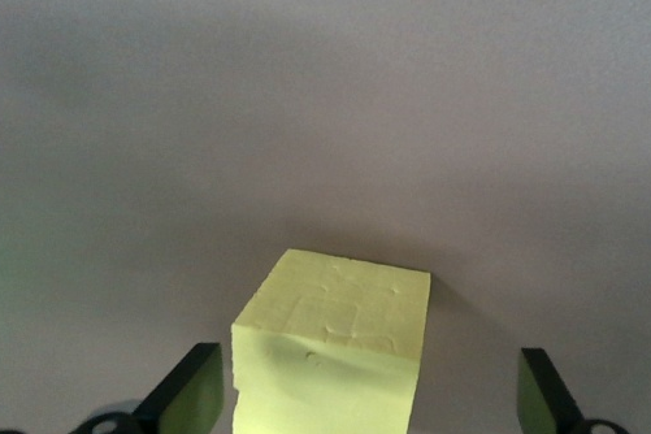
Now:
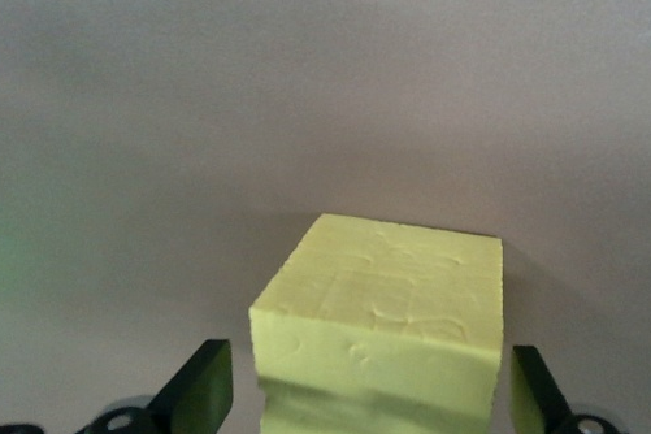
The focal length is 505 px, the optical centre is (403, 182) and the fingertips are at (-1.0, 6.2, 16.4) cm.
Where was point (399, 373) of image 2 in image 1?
[344, 376]
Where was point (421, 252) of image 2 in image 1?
[366, 283]
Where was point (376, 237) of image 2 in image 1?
[331, 269]
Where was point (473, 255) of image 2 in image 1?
[407, 286]
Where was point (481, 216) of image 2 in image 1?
[415, 254]
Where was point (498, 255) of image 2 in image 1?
[426, 287]
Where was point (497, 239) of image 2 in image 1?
[427, 274]
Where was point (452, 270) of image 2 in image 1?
[389, 298]
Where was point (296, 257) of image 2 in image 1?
[267, 285]
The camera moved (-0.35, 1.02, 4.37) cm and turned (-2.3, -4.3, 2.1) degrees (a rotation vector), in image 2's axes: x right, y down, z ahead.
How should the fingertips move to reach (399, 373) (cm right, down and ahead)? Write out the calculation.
In image 1: (344, 376)
Lens distortion: small
Corrected for the turn = (344, 376) rotated by (2.3, 4.3, -2.1) degrees = (389, 353)
Shift in y = 353 - 373 = -20 px
Pixels from centre = 353 - 182 = 171 px
Depth = (focal length × move down - pixels from centre × move ahead) / shift = (505 × 1.02 - 171 × 4.37) / (-20) = (515.1 - 747.27) / (-20) = -232.17 / (-20) = 11.6 cm
Right of the camera = (x - centre x) × depth / focal length = (399 - 403) × 11.6 / 505 = -0.1 cm
Down from the camera = (y - centre y) × depth / focal length = (373 - 182) × 11.6 / 505 = 4.4 cm
Offset = (right, down, depth) - fingertips = (-0.1, 4.4, 11.6) - (-1.0, 6.2, 16.4) = (0.9, -1.8, -4.8) cm
Between the fingers? no
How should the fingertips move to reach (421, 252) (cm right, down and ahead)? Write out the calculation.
In image 1: (366, 283)
Lens distortion: small, but the parallax is too slight for a reliable depth
Depth ≈ 15.5 cm
Right of the camera = (x - centre x) × depth / focal length = (421 - 403) × 15.5 / 505 = 0.6 cm
Down from the camera = (y - centre y) × depth / focal length = (252 - 182) × 15.5 / 505 = 2.1 cm
Offset = (right, down, depth) - fingertips = (0.6, 2.1, 15.5) - (-1.0, 6.2, 16.4) = (1.6, -4.1, -0.9) cm
Between the fingers? no
